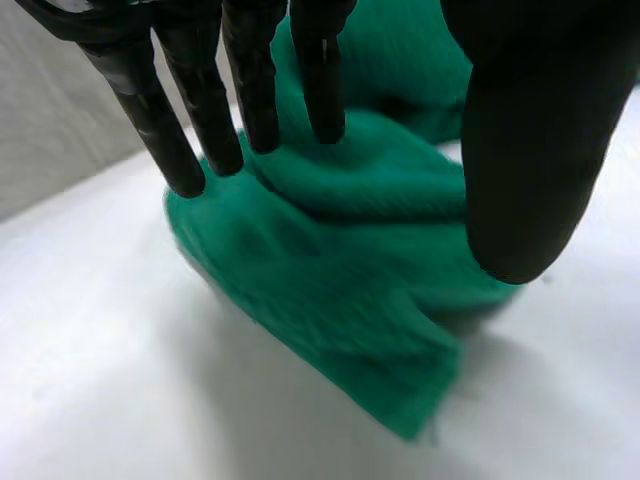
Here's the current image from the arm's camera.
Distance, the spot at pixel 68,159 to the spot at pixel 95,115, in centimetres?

8.2 centimetres

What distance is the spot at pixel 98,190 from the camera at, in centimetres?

52.7 centimetres

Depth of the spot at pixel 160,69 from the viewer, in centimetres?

66.3 centimetres

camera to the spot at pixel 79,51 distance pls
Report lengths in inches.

23.2 inches

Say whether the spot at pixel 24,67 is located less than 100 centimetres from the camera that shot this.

Yes

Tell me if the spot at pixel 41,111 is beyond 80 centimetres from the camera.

No

